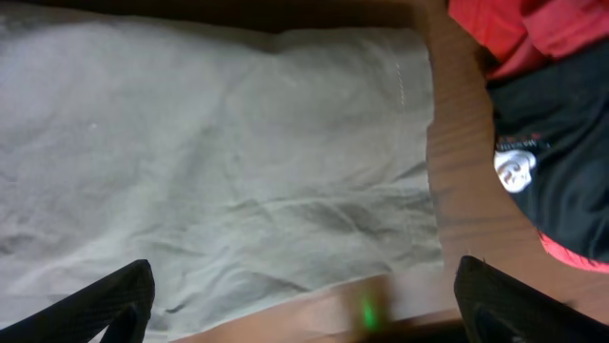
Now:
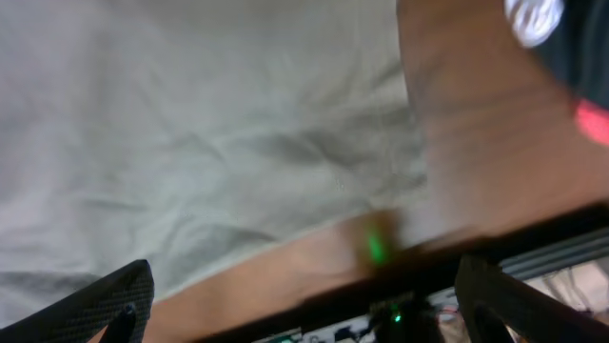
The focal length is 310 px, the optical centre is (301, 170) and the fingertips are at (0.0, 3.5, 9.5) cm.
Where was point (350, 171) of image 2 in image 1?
[376, 239]
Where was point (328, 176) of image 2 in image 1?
[357, 242]
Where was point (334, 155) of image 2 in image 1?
[364, 226]
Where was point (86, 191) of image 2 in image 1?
[156, 238]
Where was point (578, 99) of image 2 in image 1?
[543, 231]
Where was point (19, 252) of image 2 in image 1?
[82, 278]
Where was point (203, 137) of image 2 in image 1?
[260, 202]
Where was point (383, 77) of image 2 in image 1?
[410, 171]
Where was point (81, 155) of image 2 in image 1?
[161, 210]
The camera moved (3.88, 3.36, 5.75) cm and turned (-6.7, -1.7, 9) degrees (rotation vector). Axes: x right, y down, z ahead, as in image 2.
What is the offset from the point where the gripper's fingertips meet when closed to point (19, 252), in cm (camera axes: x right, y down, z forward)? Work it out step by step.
Match in image 1: (82, 278)
Lens distortion: small
Corrected for the turn = (82, 278) rotated by (6.7, 1.7, -9) degrees = (119, 267)
Parallax in x = 119 - 19 = 100 px
Pixels from centre = 119 - 301 = -182 px
Depth = (focal length · move right - pixels from centre · move ahead) / parallax = (310 · 3.88 - (-182) · 5.75) / 100 = (1202.8 - (-1046.5)) / 100 = 2249.3 / 100 = 22.5 cm
Right of the camera ≈ -20.8 cm
Down from the camera ≈ 6.1 cm
Offset = (right, down, depth) - fingertips = (-20.8, 6.1, 22.5) - (0.0, 3.5, 9.5) = (-20.8, 2.6, 13.0) cm
Is that point where the fingertips would close? no
